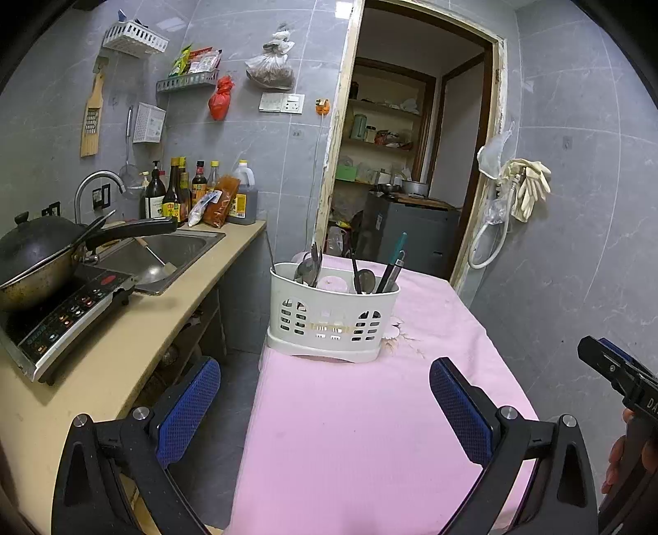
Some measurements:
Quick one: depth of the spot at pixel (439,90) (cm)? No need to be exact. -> 153 cm
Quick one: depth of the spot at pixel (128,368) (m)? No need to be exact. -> 0.27 m
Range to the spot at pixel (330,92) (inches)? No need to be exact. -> 30 in
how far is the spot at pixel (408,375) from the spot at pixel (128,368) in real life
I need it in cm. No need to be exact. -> 43 cm
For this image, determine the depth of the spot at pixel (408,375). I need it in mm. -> 380 mm
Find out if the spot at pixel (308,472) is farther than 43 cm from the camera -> no
